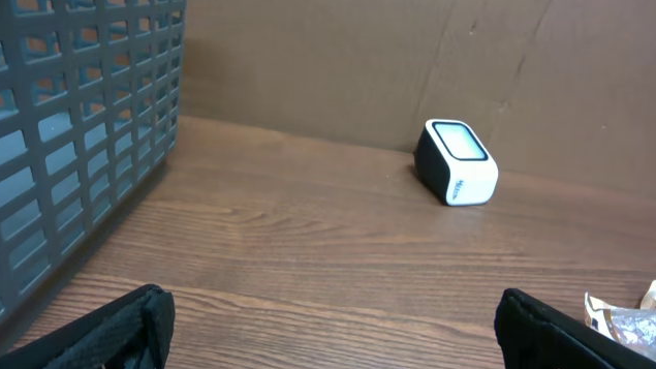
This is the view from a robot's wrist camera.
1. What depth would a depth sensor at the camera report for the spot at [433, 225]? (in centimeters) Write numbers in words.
Forty-four centimetres.
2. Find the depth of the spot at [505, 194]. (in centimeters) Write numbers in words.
Fifty-five centimetres.
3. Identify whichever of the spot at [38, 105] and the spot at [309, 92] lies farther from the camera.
The spot at [309, 92].
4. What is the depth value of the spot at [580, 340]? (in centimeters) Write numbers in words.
Six centimetres.
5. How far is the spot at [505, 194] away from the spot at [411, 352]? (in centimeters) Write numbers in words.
Thirty-eight centimetres.
